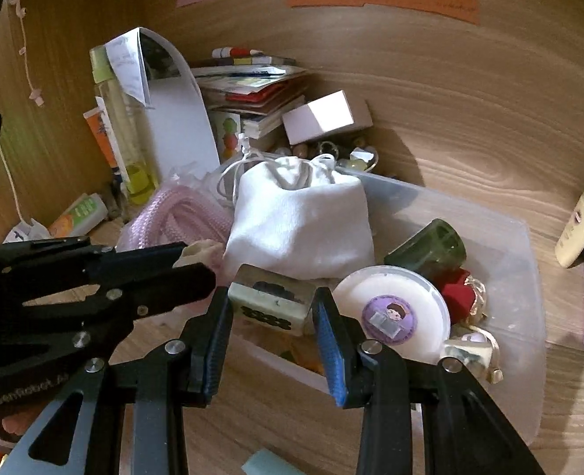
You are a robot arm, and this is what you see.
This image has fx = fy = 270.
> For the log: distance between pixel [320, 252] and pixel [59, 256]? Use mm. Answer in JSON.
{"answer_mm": 147}
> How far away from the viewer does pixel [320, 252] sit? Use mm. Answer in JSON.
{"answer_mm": 157}
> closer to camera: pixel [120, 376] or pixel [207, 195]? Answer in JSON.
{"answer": "pixel [120, 376]"}
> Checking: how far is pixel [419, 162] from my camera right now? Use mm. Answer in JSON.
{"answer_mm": 285}
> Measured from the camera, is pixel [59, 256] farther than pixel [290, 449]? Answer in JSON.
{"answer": false}
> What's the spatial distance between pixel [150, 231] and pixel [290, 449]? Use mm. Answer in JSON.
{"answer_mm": 157}
